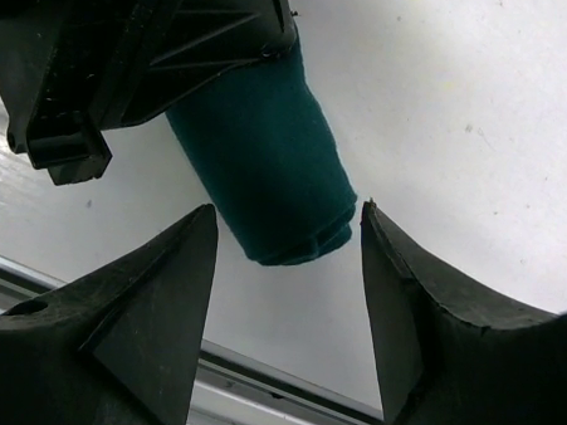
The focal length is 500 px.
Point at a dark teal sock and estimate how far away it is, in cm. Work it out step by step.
Location: (254, 136)
Edges: (230, 73), (310, 259)
Apparent size = sqrt((310 - 230)**2 + (259 - 73)**2) = 202 px
Real size ~ 6.6 cm
Distance from the camera = focal length * real size / apparent size = 500 * 6.6 / 202 = 16.3 cm
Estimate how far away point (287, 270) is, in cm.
21.1
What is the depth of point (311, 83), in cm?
20.2
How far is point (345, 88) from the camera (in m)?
0.207
